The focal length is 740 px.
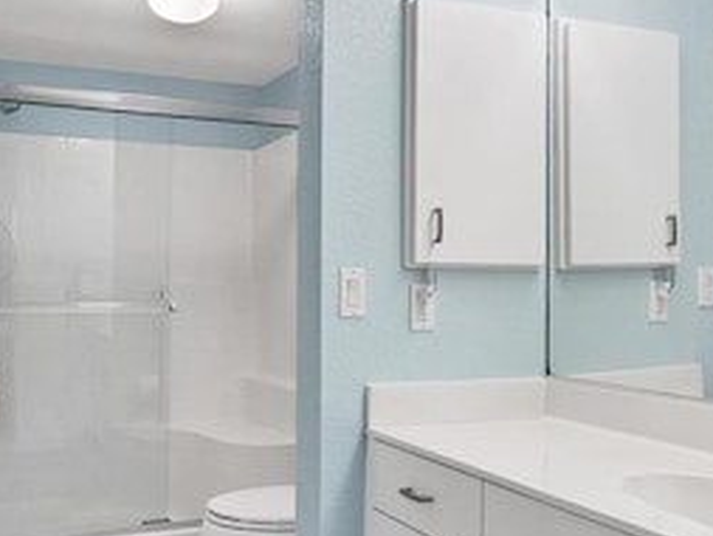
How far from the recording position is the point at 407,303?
1.95 meters

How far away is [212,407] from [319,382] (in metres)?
1.81

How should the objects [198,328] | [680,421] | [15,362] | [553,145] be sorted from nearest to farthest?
[680,421] < [553,145] < [15,362] < [198,328]

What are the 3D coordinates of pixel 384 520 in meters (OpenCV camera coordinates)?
(0.05, 0.60, 1.78)

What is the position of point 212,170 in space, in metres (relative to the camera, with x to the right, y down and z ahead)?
(-0.72, -0.47, 3.51)

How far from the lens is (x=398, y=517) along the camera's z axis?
5.67ft

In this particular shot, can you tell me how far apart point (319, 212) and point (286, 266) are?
1709 millimetres

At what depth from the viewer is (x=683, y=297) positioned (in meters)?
1.92

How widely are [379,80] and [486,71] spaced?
304 mm

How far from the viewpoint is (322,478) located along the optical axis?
1802 millimetres

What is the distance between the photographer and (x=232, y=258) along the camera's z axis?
360 cm

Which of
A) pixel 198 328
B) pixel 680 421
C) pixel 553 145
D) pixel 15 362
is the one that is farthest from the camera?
pixel 198 328

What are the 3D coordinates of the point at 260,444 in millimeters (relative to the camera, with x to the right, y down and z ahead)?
(-435, 764, 3131)

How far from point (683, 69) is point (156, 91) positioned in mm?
2573

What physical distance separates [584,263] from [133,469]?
2.04 meters

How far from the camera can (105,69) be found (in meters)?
3.56

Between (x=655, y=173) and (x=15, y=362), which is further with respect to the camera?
(x=15, y=362)

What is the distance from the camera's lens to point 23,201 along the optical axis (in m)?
2.93

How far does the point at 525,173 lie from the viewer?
2116 mm

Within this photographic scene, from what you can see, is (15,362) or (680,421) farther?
(15,362)

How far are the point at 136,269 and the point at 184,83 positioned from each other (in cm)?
115

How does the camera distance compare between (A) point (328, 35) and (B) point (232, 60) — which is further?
(B) point (232, 60)

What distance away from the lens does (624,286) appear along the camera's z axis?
6.72 ft
